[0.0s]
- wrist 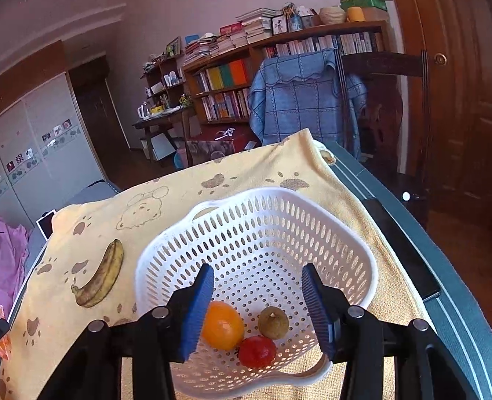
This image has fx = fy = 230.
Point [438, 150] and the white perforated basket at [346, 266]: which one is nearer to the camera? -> white perforated basket at [346, 266]
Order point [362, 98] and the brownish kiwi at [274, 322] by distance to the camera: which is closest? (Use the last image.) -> brownish kiwi at [274, 322]
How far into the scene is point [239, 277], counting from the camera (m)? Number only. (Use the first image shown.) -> 0.233
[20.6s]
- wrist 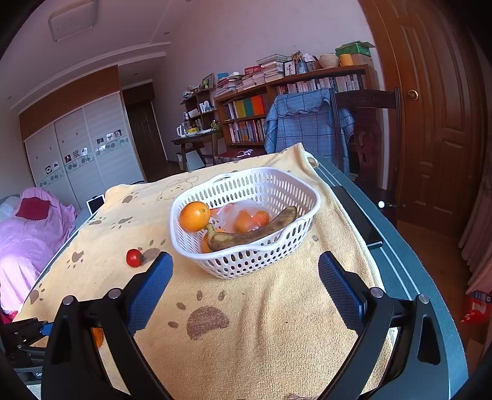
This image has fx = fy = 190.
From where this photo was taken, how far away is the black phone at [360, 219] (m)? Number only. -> 0.243
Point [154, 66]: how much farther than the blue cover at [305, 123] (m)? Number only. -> 2.214
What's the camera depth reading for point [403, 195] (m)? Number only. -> 1.024
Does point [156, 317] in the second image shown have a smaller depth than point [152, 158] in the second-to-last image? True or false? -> True
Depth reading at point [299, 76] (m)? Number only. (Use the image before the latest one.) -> 0.936
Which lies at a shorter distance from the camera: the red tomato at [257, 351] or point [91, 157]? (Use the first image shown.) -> red tomato at [257, 351]
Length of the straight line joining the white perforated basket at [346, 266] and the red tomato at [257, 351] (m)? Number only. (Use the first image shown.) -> 0.096
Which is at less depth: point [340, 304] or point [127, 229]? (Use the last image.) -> point [340, 304]
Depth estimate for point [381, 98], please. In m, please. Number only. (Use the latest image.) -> 0.644
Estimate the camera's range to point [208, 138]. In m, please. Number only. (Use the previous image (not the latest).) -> 1.542
